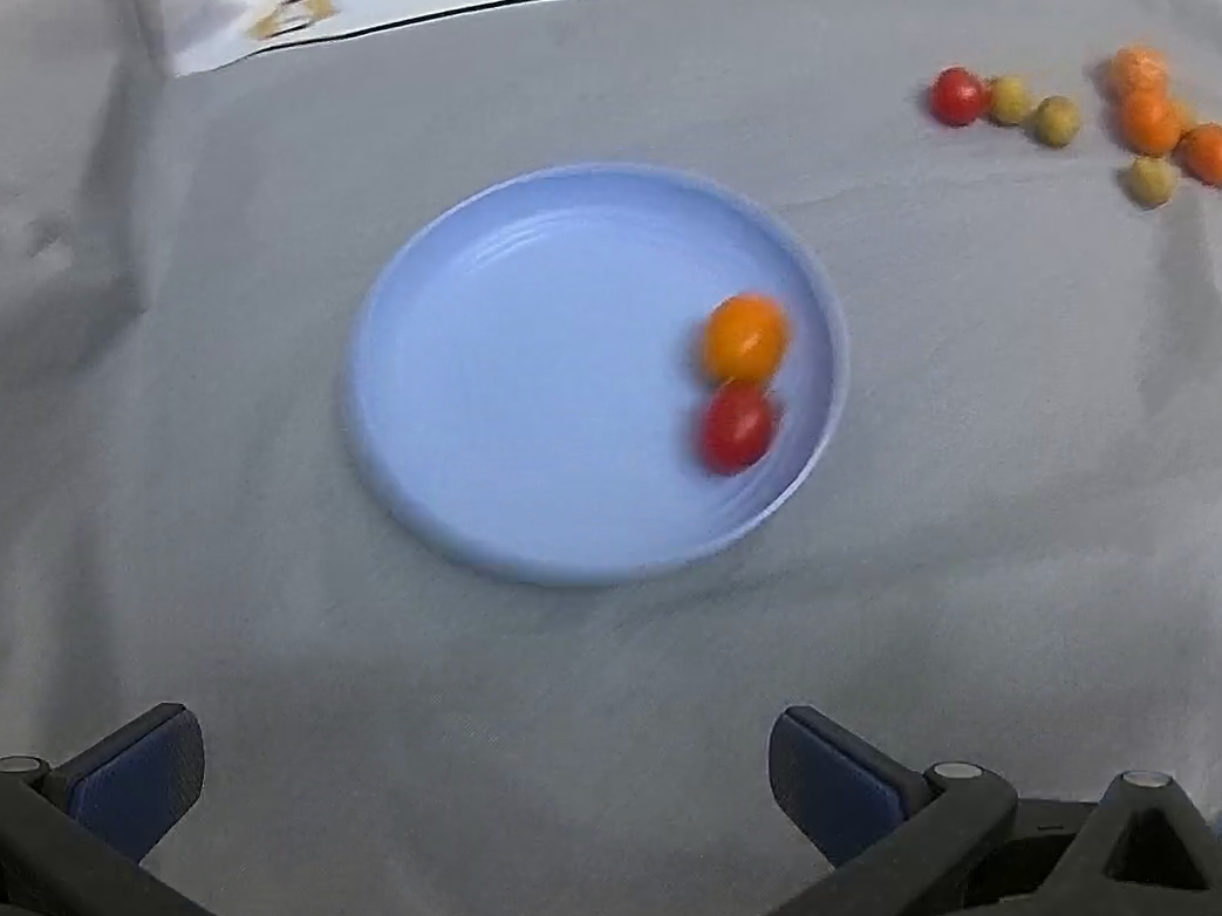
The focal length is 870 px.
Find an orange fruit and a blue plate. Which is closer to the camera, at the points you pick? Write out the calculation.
Orange fruit: at (748, 330), depth: about 31.2 cm
Blue plate: at (526, 389), depth: about 34.7 cm
Compare the depths: 31.2 < 34.7
Answer: orange fruit
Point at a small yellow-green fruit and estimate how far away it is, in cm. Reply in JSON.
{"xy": [1053, 124], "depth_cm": 35.0}
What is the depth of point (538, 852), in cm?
27.8
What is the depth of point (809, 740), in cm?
12.2
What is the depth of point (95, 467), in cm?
36.3
